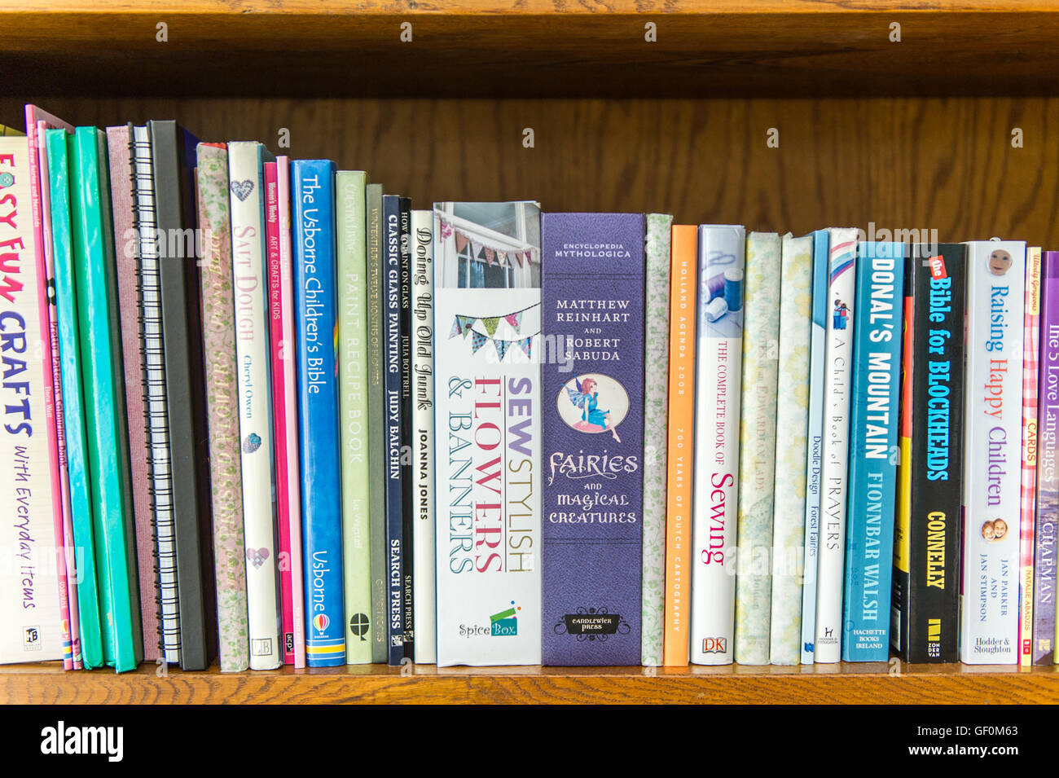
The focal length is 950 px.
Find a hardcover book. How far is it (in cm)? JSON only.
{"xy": [225, 406], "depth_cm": 52.2}
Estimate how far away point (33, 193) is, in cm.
51.5
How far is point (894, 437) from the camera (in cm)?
52.9
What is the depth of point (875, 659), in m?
0.54
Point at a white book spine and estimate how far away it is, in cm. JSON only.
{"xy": [253, 400], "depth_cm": 52.0}
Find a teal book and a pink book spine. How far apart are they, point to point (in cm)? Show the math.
Teal book: pixel (103, 398), depth ≈ 51.8 cm
Pink book spine: pixel (51, 375), depth ≈ 52.0 cm
Offset in the image plane ≈ 3.1 cm
Depth offset = 52.0 - 51.8 = 0.2 cm
Distance = √(offset in the image plane² + depth offset²) = √(3.1² + 0.2²) = 3.1 cm
